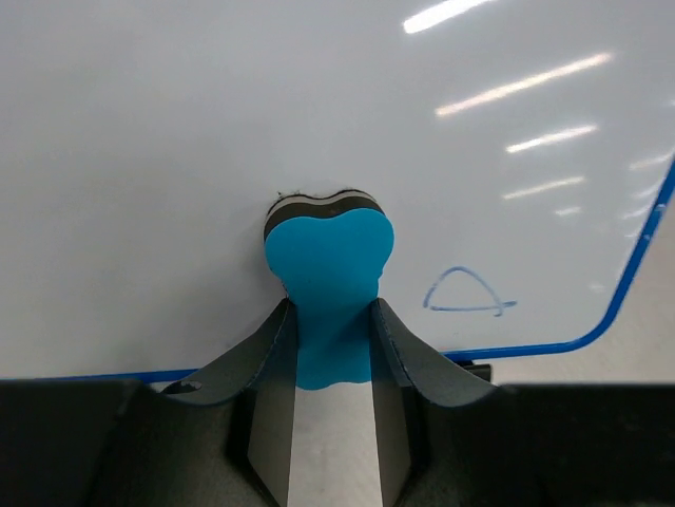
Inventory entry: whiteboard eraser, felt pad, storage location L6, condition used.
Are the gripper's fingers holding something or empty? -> Holding something
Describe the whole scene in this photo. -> A dark two-fingered gripper holds a blue, bone-shaped eraser against a white board with a blue edge. A small blue pen mark is drawn on the board to the right of the eraser, and streaks of light reflect off the glossy surface.
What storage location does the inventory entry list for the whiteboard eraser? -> The storage location listed is L6.
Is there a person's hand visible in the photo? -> No, there is no person's hand in view.
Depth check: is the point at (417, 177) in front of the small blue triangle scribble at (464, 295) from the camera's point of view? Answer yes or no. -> Yes
